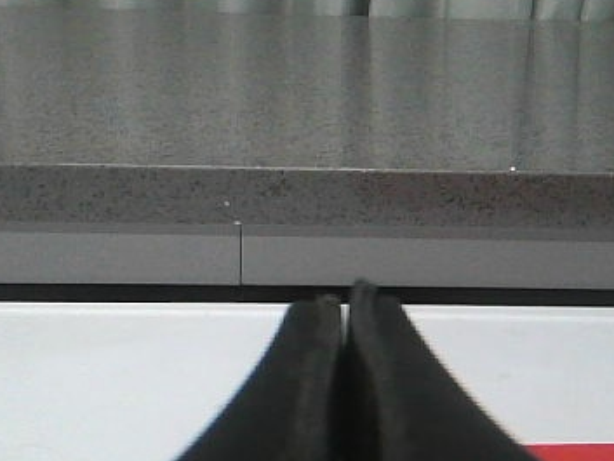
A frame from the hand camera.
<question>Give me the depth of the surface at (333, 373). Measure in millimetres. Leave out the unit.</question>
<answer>101</answer>
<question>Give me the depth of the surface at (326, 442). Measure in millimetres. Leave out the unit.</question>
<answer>86</answer>
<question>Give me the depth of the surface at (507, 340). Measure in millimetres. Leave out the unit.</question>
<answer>539</answer>
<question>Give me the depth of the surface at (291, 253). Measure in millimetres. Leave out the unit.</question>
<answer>576</answer>
